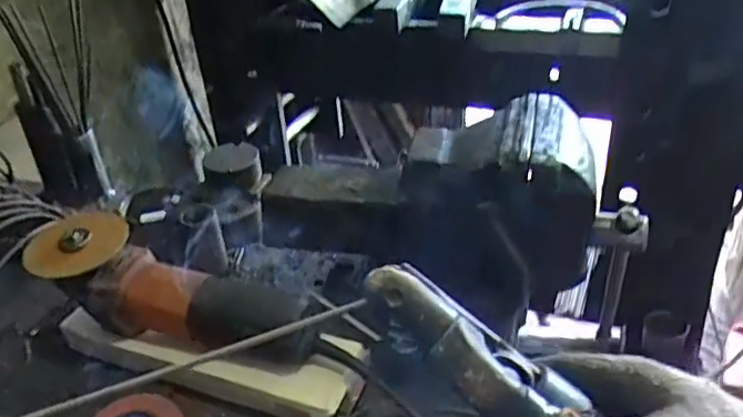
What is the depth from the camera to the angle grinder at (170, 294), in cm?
61.6
